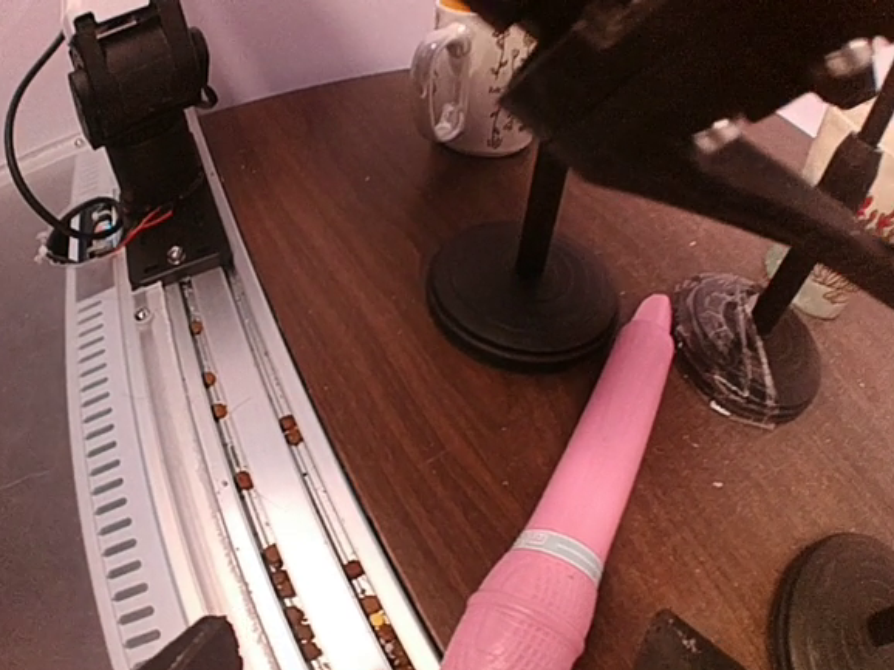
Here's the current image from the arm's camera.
Q1. If a sonar at the camera pinged, whose echo would come back first, the pink microphone or the mug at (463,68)?
(A) the pink microphone
(B) the mug
A1. A

Q2. Ranking the objects by how close they appear to the image's bottom edge, closest first, does the pink microphone rank above the mug?
(A) yes
(B) no
A2. A

Q3. Under the convention that brightness falls off with distance from the lens in a depth image, which object shows up more dimly, the pink microphone or the mug?
(A) the mug
(B) the pink microphone
A3. A

